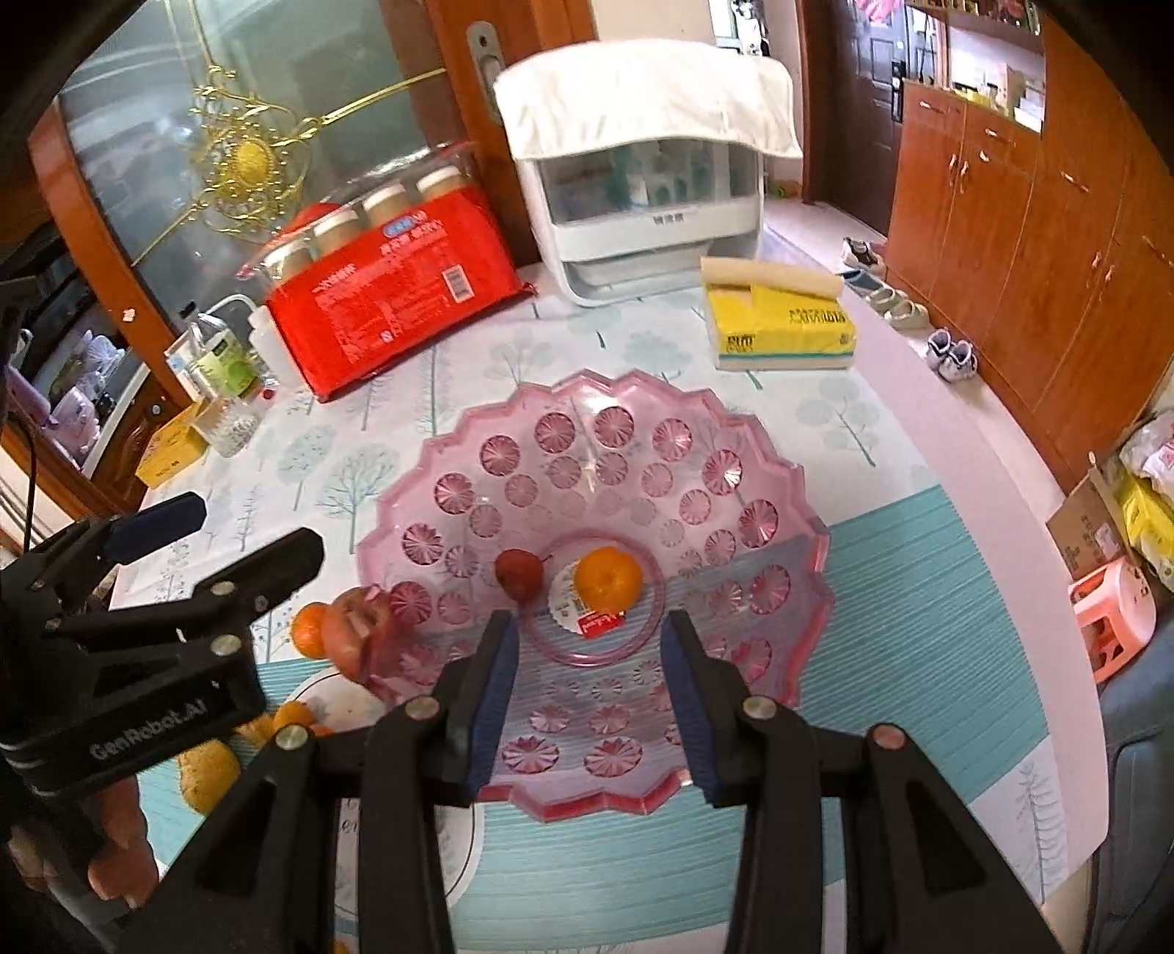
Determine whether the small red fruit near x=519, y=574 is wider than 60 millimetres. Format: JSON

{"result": false}

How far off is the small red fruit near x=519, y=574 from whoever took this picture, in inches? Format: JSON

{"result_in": 11.1}

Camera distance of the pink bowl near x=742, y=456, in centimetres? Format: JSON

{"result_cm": 26.8}

